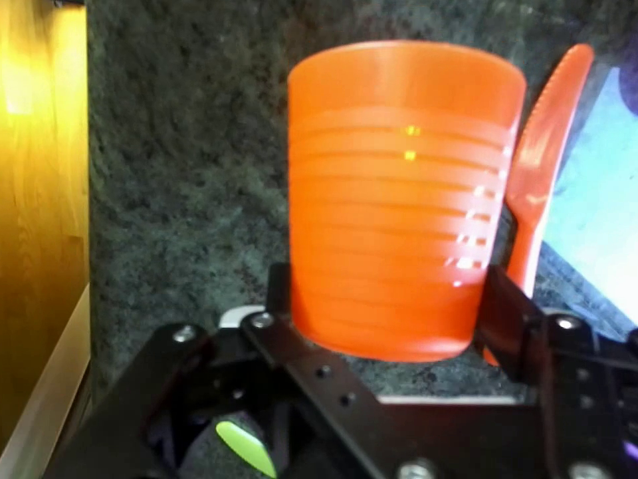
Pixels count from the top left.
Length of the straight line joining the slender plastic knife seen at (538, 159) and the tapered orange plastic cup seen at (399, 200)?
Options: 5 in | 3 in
5 in
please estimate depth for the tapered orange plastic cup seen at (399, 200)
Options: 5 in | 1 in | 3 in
5 in
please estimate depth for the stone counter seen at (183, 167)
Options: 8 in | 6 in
8 in
